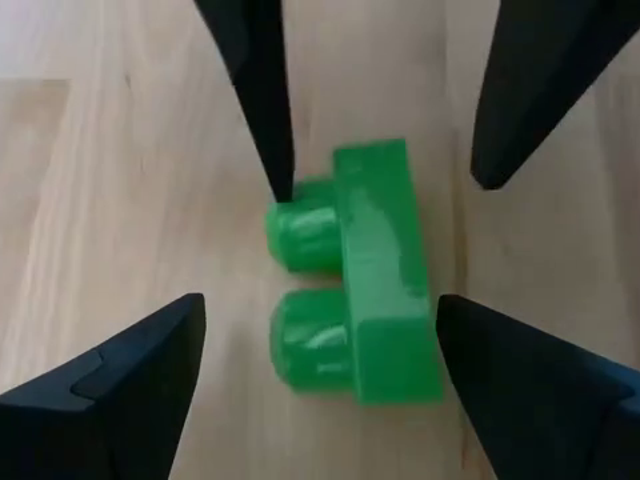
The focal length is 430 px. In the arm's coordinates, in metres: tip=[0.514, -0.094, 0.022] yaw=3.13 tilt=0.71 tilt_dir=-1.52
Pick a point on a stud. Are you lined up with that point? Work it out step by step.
Stud: pixel (298, 234)
Spot straight below the gripper: (320, 320)
Offset right in the picture ≈ -0.005 m
Offset up in the picture ≈ 0.023 m
Picture right, in the arm's axes = (cos(yaw), sin(yaw)) = (cos(3.13), sin(3.13)) = (-1.000, 0.012)
Picture up, in the arm's axes = (-sin(yaw), cos(yaw)) = (-0.012, -1.000)
Move = offset right · picture right + offset up · picture up = -0.005 · (-1.000, 0.012) + 0.023 · (-0.012, -1.000) = (0.005, -0.023) m
Target = tip + move = (0.514, -0.094) + (0.005, -0.023) = (0.519, -0.117) m
Length of the move = √(0.005² + (-0.023)²) = 0.024 m
Lined up (within 0.02 m)? 0.024 ≥ 0.02, so no
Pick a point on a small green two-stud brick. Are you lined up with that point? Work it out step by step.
Small green two-stud brick: pixel (379, 272)
Spot straight below the gripper: (320, 320)
Offset right in the picture ≈ 0.013 m
Offset up in the picture ≈ 0.008 m
Picture right, in the arm's axes = (cos(yaw), sin(yaw)) = (cos(3.13), sin(3.13)) = (-1.000, 0.012)
Picture up, in the arm's axes = (-sin(yaw), cos(yaw)) = (-0.012, -1.000)
Move = offset right · picture right + offset up · picture up = 0.013 · (-1.000, 0.012) + 0.008 · (-0.012, -1.000) = (-0.013, -0.008) m
Target = tip + move = (0.514, -0.094) + (-0.013, -0.008) = (0.501, -0.102) m
Length of the move = √((-0.013)² + (-0.008)²) = 0.015 m
Lined up (within 0.02 m)? 0.015 < 0.02, so yes
